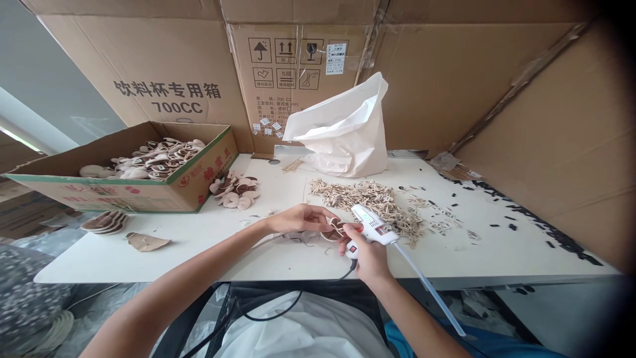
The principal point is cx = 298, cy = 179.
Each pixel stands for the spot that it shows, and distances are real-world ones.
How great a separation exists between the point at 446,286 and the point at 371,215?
3.403 feet

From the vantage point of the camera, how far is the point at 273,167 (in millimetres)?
642

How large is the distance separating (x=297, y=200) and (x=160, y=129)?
63.3 centimetres

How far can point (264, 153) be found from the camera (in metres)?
0.71

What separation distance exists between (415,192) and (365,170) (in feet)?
0.65

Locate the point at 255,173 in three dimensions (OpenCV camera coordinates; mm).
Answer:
(-164, -28, 598)

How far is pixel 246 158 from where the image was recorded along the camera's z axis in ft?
2.25

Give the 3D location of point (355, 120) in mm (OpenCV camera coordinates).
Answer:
(136, -188, 379)

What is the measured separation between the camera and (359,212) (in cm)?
34.8

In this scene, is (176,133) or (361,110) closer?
(361,110)

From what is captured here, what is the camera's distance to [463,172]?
2.165ft

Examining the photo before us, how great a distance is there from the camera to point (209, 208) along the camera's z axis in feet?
1.49

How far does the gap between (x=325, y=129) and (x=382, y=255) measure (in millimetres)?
411

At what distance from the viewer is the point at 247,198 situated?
0.46 metres

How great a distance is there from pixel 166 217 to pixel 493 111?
3.669 ft

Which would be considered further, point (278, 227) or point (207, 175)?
point (207, 175)

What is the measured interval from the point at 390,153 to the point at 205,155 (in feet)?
2.60

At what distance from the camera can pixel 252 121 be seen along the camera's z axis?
0.61 meters

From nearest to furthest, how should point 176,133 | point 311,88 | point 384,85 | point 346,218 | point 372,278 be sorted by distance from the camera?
point 372,278, point 384,85, point 346,218, point 311,88, point 176,133

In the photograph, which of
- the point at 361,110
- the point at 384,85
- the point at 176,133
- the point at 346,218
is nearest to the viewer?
the point at 384,85

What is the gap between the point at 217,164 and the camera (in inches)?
20.08

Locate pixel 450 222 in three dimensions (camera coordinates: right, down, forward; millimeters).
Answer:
(436, 162, 452)

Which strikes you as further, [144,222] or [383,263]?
[144,222]
